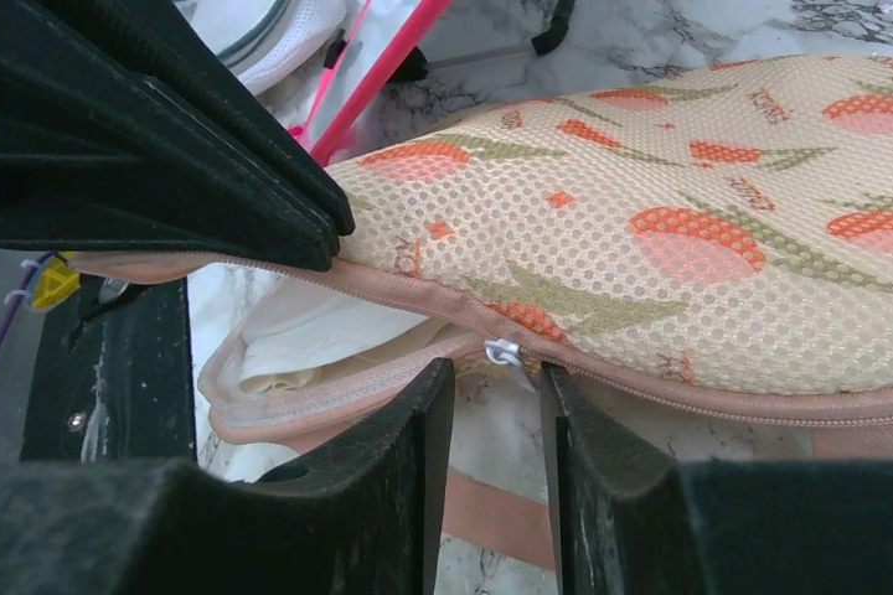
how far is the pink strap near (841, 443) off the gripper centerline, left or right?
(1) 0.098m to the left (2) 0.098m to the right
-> (2)
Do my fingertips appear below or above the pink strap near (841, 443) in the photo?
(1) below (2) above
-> (2)
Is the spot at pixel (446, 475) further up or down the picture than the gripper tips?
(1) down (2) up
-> (1)
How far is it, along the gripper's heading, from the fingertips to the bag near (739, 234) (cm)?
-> 0.6cm
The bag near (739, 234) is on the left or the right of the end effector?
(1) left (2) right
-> (2)
